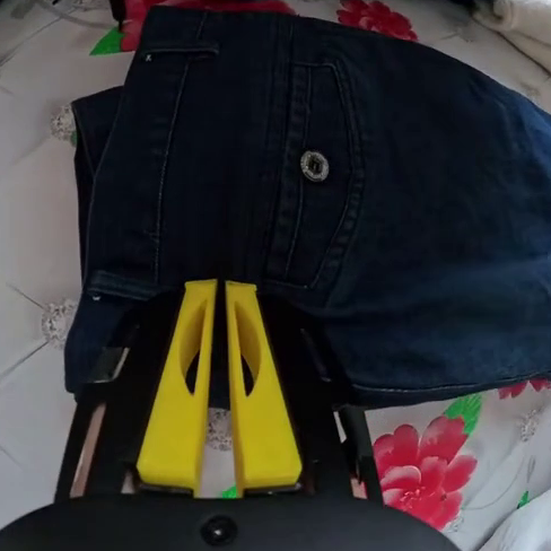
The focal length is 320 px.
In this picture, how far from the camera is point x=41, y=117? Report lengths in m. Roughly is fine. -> About 0.18 metres.
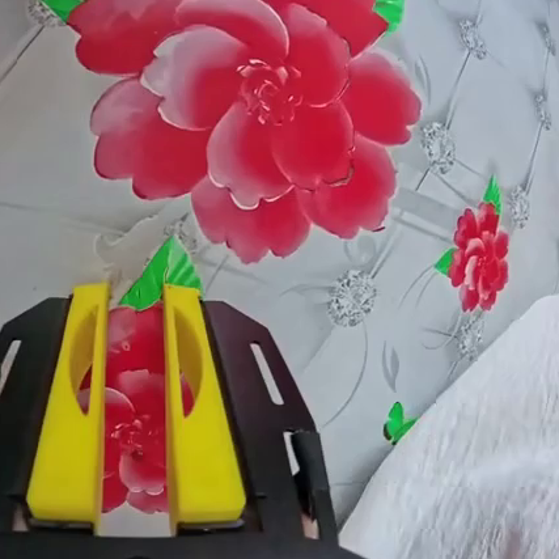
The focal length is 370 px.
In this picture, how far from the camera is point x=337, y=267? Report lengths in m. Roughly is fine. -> About 0.23 metres.
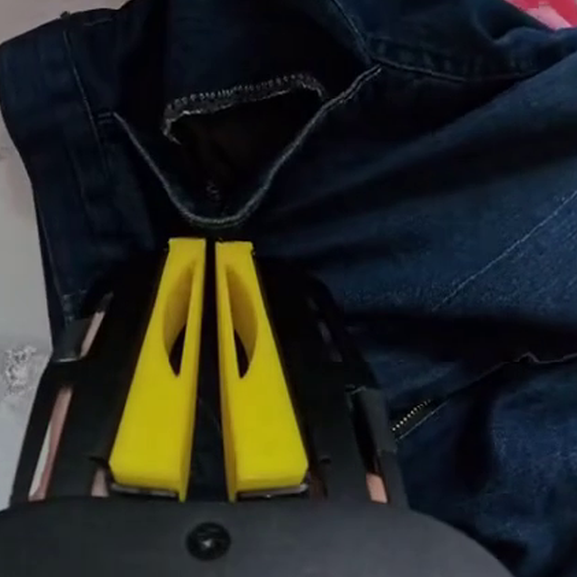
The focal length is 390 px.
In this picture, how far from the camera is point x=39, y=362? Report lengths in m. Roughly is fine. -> About 0.18 metres.
